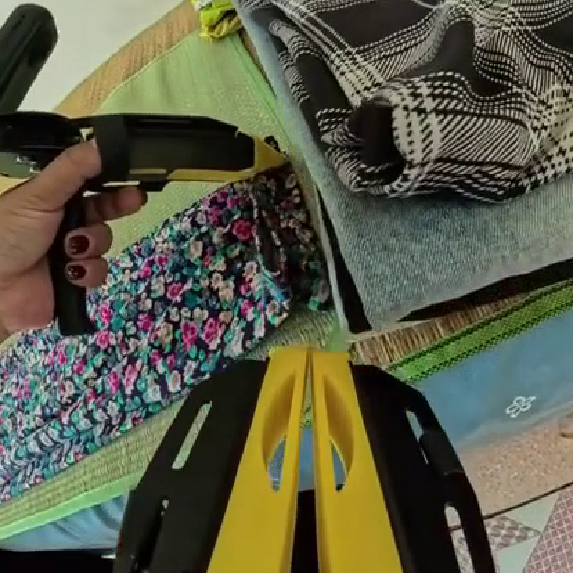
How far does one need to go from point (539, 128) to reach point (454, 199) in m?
0.048

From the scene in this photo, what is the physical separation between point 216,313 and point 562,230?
0.255m

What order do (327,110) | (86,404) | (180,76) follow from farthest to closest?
(180,76)
(86,404)
(327,110)

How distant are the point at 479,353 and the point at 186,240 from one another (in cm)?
27.2

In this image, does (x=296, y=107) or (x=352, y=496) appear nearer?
(x=352, y=496)

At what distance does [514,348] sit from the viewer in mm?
225

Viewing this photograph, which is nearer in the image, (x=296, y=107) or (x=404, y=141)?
(x=404, y=141)

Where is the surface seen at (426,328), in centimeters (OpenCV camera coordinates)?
(9.1, 2.5, 24.0)

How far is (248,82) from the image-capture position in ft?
1.589

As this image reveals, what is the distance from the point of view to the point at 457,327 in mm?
234

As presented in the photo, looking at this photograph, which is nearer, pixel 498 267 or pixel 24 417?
pixel 498 267

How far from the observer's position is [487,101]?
12.3 centimetres

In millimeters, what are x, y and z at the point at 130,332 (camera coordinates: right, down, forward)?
(-152, 41, 359)

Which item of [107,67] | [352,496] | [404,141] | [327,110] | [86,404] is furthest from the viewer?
[107,67]

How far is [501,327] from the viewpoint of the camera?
0.222m

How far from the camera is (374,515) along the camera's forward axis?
6.3 cm

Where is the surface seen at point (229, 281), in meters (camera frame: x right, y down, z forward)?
(-0.047, -0.005, 0.319)

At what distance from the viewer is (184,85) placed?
57.6 cm

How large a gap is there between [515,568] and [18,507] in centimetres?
92.2

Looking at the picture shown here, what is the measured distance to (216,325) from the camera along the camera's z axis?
316 mm

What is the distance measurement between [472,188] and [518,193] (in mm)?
23

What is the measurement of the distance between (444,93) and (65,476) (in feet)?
1.495

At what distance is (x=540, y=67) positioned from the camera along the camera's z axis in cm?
14.5
